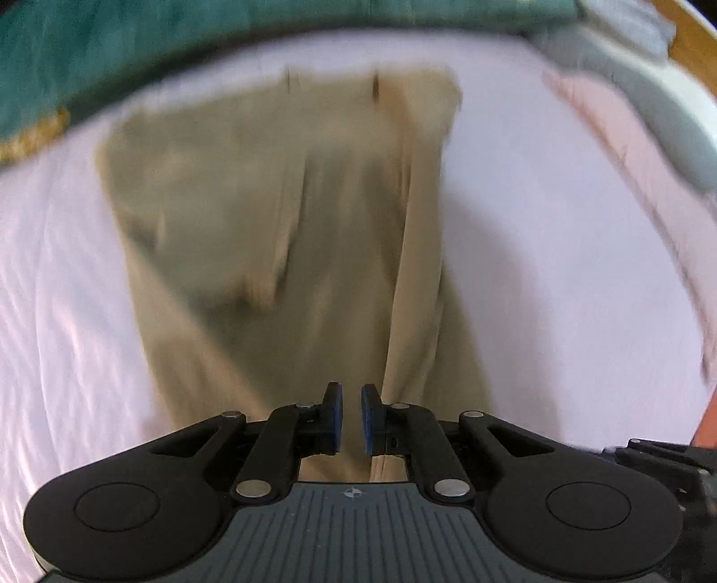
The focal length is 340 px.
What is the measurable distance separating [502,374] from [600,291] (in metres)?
0.18

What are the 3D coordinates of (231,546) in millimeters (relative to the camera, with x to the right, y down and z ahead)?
(-20, 40, 43)

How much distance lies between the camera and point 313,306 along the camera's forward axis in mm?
218

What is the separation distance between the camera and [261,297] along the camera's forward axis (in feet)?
0.70

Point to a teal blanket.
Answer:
(179, 50)

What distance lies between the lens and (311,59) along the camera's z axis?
13.32 inches

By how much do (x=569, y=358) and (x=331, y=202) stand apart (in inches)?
9.36

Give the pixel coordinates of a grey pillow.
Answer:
(663, 117)

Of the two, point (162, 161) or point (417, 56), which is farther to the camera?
point (417, 56)

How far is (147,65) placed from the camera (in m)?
0.27

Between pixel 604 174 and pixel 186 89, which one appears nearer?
pixel 186 89

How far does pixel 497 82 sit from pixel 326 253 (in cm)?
45.5

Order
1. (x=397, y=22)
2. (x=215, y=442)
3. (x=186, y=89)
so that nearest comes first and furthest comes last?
(x=215, y=442), (x=186, y=89), (x=397, y=22)

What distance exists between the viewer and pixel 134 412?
16.9cm

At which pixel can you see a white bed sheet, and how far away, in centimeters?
(560, 278), 27.7 centimeters

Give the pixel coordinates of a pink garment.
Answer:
(628, 148)

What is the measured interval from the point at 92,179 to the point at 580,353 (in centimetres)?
46.9

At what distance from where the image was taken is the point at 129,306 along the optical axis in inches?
7.57

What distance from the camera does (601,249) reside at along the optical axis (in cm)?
31.4

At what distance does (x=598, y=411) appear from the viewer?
0.755ft

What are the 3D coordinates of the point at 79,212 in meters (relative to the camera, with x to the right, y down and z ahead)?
(-0.231, -0.080, 0.207)
